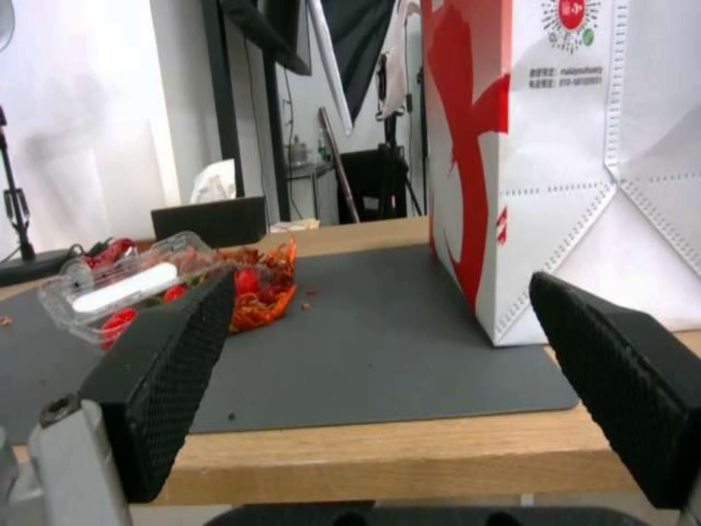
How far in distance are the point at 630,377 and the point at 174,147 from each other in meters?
0.960

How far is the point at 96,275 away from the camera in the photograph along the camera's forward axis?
47.6cm

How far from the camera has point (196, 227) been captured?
78.0 centimetres

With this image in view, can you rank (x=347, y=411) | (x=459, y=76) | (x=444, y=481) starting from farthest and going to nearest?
(x=459, y=76), (x=347, y=411), (x=444, y=481)

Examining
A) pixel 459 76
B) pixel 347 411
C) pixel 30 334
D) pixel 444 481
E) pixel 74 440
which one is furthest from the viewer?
pixel 30 334

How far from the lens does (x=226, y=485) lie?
0.214m

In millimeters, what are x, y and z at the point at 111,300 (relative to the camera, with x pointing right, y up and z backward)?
(-303, -32, -444)

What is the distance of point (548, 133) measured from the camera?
0.259 metres

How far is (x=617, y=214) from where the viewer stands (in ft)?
0.880

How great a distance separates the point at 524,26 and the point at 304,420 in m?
0.257

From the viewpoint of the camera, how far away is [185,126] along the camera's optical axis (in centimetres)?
91.5

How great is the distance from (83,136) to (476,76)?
960 millimetres

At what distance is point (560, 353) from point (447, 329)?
0.225 metres

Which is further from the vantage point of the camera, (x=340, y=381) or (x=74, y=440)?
(x=340, y=381)

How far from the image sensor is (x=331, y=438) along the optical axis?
222 mm

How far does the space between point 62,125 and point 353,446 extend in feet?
3.339

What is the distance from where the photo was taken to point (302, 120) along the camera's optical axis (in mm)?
2762

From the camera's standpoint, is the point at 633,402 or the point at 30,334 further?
the point at 30,334

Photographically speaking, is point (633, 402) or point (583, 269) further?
point (583, 269)

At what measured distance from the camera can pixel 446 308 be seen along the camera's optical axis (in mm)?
366

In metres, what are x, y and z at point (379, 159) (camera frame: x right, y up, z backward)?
(0.211, 0.613, -2.727)

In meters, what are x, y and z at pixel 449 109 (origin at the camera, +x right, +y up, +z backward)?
(0.095, 0.114, -0.343)

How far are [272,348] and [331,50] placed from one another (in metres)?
1.135
